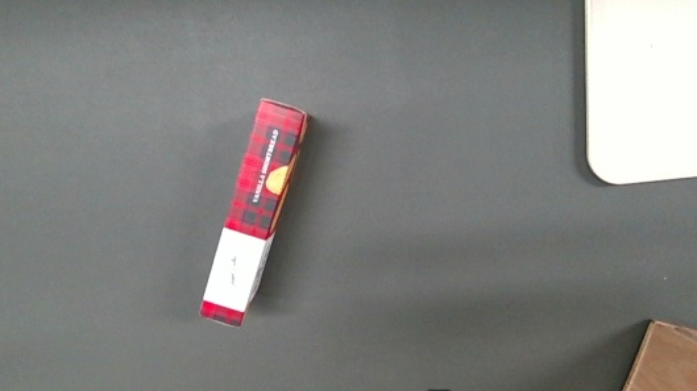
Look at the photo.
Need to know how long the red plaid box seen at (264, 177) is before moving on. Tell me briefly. Roughly 215 millimeters at its longest.
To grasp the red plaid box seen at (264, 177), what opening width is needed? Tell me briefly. I'd say 44 millimeters.
